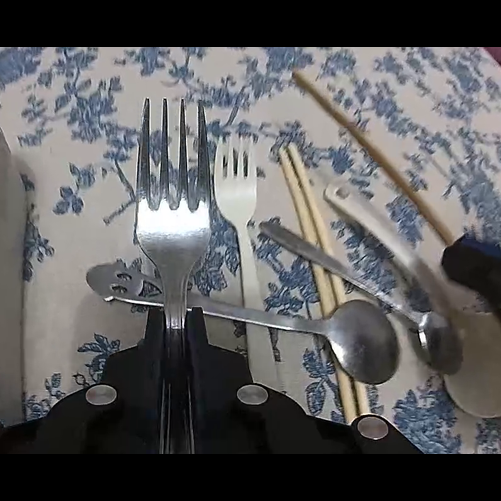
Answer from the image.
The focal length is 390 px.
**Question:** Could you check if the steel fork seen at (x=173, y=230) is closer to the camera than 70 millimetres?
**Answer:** No.

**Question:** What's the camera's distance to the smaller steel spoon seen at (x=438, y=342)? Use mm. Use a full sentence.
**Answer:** From where the picture was taken, the smaller steel spoon seen at (x=438, y=342) is about 198 millimetres away.

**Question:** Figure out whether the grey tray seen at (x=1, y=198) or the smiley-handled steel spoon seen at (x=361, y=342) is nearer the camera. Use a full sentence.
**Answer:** Of the grey tray seen at (x=1, y=198) and the smiley-handled steel spoon seen at (x=361, y=342), the one nearer the lens is the grey tray.

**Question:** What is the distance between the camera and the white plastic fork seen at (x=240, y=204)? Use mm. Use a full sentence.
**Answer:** The z-distance from the camera to the white plastic fork seen at (x=240, y=204) is 215 millimetres.

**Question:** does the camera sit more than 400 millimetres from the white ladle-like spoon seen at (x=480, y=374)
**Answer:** No.

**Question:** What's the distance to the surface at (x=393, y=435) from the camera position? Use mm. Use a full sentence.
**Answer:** From the lens, the surface at (x=393, y=435) is about 71 millimetres away.

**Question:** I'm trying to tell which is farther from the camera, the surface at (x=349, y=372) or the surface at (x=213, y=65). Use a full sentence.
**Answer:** Of the pair the surface at (x=349, y=372) and the surface at (x=213, y=65), the one farther out is the surface at (x=213, y=65).

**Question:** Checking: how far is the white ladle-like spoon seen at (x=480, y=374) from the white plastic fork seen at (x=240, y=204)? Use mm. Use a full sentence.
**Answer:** The straight-line distance between the white ladle-like spoon seen at (x=480, y=374) and the white plastic fork seen at (x=240, y=204) is 178 millimetres.

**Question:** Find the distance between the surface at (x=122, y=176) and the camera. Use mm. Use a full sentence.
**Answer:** The camera's distance to the surface at (x=122, y=176) comes out to 209 millimetres.

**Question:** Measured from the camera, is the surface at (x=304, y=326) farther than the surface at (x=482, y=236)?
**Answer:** No.

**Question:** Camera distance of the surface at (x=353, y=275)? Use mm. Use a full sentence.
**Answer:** The surface at (x=353, y=275) appears at a camera distance of 204 millimetres.

